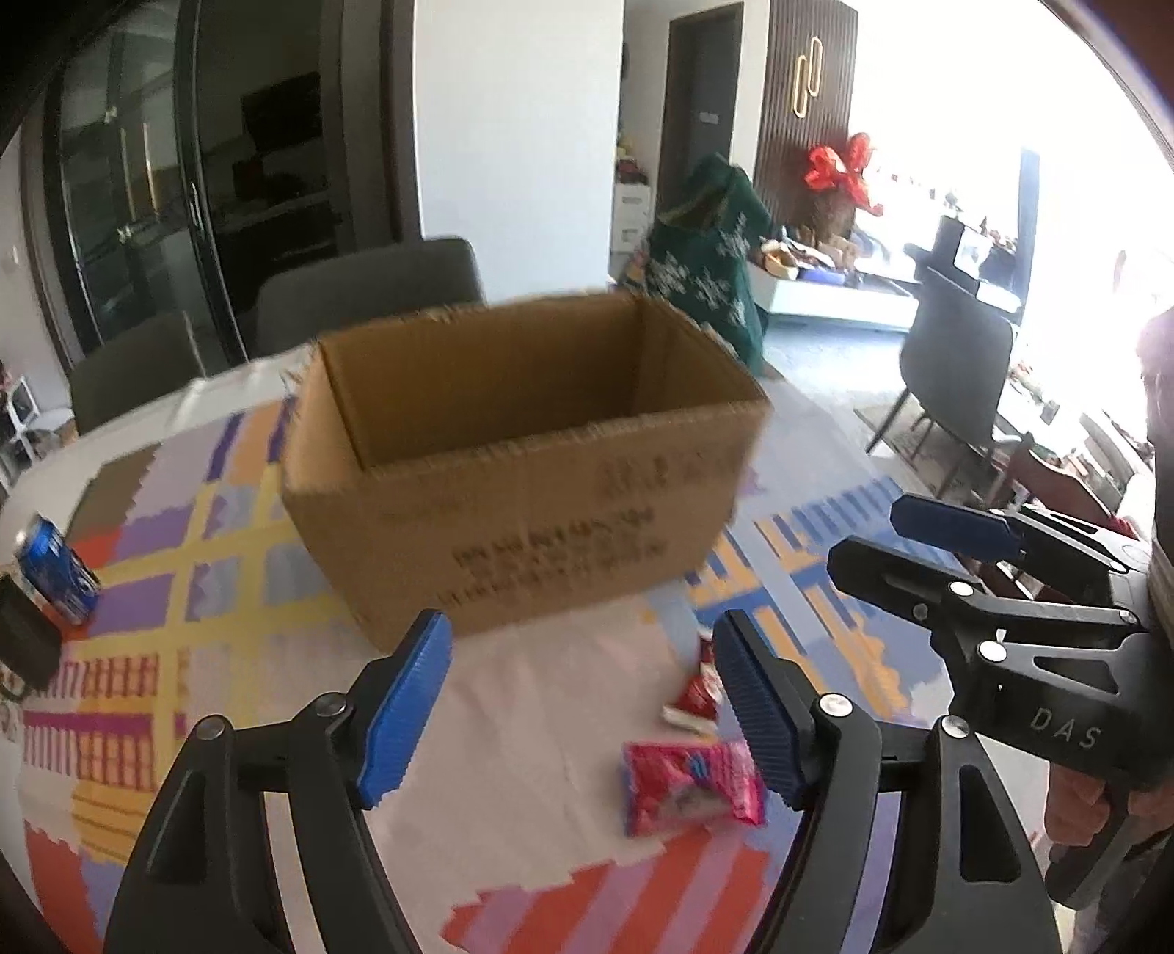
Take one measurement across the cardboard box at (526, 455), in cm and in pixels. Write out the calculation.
Actual span ≈ 19.8 cm
Edges: (495, 308), (559, 610)
Span in the image = √((559 − 495)² + (610 − 308)²) = 309 px
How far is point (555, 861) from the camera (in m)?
0.180
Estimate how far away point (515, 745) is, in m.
0.227
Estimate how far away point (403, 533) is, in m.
0.184
